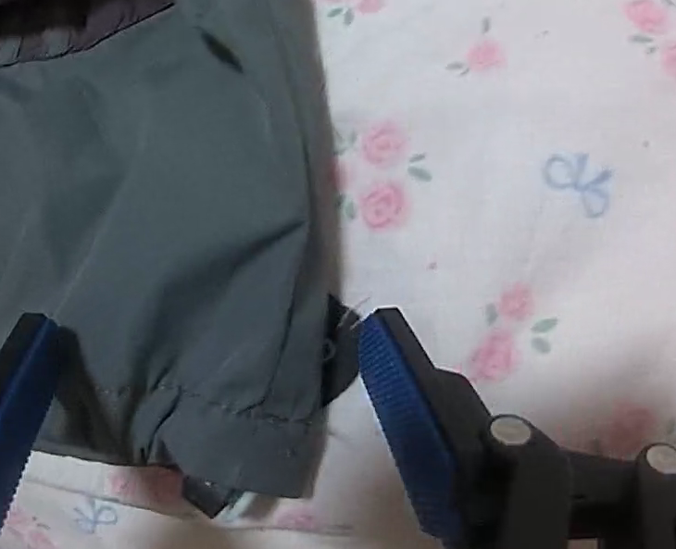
- Along the camera's optical axis, how much farther is the spot at pixel (x=70, y=542) than the spot at pixel (x=21, y=248)?
(a) 3.4 cm
(b) 4.9 cm
- a
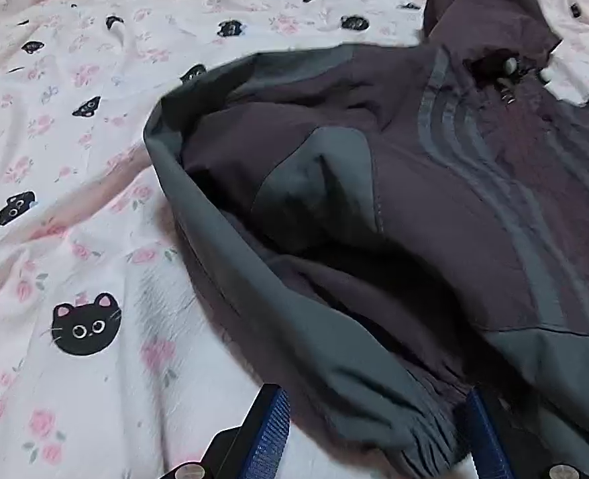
- Along the camera's optical axis, how much farther is the spot at pixel (x=566, y=75) than the spot at pixel (x=287, y=130)?
(a) 33.9 cm
(b) 20.3 cm
(c) 56.7 cm
(d) 12.1 cm
- b
